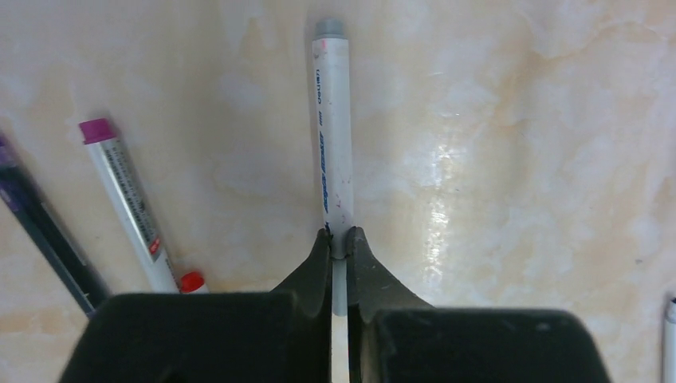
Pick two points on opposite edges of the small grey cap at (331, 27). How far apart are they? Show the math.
Real size ≈ 1.0 cm
Edges: (315, 28), (342, 27)
Apparent size = √((342 - 315)² + (28 - 27)²) = 27 px
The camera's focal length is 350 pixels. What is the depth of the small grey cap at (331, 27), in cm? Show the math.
Distance = focal length · real size / apparent size = 350 · 1.0 / 27 = 13.0 cm
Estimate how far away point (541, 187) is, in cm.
16.1
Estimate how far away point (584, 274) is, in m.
0.18
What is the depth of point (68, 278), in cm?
13.8
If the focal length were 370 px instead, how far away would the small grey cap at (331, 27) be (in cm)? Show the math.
Distance = focal length · real size / apparent size = 370 · 1.0 / 27 = 13.7 cm
